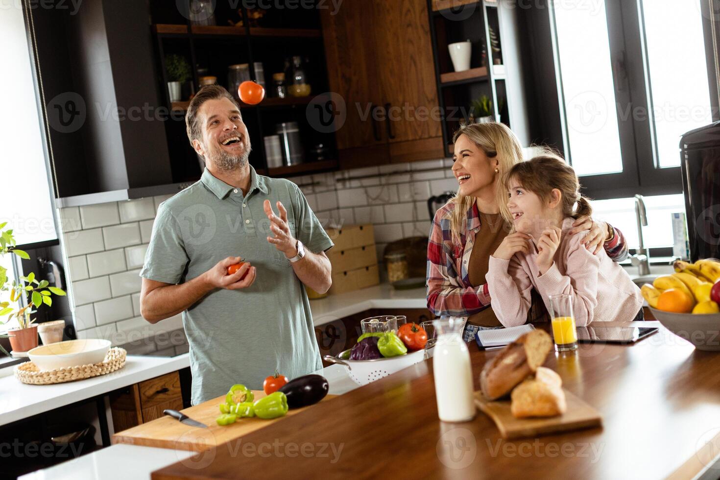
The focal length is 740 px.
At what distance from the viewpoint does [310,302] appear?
4.10m

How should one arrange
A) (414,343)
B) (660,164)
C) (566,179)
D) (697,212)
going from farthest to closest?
(660,164) > (697,212) > (566,179) > (414,343)

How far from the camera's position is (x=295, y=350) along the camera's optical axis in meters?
2.41

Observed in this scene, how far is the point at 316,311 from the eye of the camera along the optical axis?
3.80m

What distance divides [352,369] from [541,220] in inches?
30.3

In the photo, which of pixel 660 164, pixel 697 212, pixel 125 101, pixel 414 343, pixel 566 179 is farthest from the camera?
pixel 660 164

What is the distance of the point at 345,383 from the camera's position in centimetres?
200

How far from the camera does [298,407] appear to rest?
1.71m

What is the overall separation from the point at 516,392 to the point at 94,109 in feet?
8.69

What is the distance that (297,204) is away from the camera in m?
2.53

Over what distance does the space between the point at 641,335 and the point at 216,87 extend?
1545 mm

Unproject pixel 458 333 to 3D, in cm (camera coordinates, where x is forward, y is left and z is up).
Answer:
(137, -18, -17)

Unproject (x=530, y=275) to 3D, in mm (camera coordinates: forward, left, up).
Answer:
(2207, -511, -105)

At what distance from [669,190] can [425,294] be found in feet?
4.45

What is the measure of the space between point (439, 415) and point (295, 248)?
95cm

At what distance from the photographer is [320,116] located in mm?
4367

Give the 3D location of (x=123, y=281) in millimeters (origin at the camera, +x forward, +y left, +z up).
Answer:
(3504, 1123, -199)

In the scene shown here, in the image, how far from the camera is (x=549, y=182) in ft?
7.32

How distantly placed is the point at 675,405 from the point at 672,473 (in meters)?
0.28

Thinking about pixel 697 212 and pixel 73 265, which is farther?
pixel 73 265

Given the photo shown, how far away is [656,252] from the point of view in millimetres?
3867

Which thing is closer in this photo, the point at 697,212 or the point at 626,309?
the point at 626,309

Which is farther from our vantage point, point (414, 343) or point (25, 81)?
point (25, 81)
